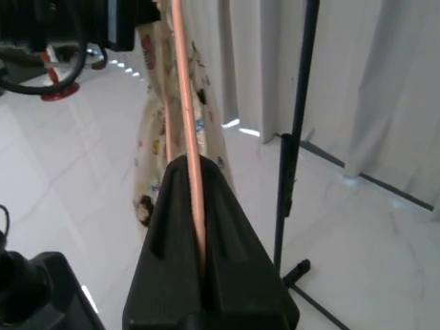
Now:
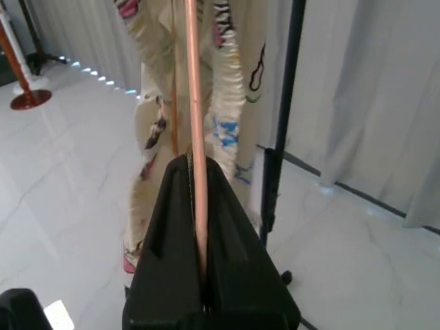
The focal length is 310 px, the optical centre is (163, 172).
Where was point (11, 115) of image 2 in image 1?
[41, 106]
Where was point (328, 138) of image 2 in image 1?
[353, 129]
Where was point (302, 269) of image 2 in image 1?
[319, 258]
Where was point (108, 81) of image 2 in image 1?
[134, 73]
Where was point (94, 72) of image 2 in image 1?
[121, 65]
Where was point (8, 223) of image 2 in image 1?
[37, 207]
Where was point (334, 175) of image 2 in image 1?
[358, 166]
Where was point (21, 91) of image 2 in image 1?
[51, 82]
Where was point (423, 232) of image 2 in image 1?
out of view
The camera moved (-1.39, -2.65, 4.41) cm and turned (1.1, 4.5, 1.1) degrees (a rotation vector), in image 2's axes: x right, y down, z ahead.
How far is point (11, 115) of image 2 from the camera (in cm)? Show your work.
Match in image 1: (41, 106)
Lens distortion: small
Corrected for the turn = (41, 106) rotated by (-1.1, -4.5, -1.1) degrees = (11, 113)
Parallax in y = 113 - 115 = -2 px, too small to triangulate
Estimated depth: about 272.6 cm
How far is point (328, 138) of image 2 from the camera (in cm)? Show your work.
Match in image 1: (353, 129)
Lens distortion: small
Corrected for the turn = (353, 129) rotated by (-1.1, -4.5, -1.1) degrees = (320, 134)
Parallax in x = 320 - 328 = -8 px, too small to triangulate
Estimated depth: about 144.4 cm
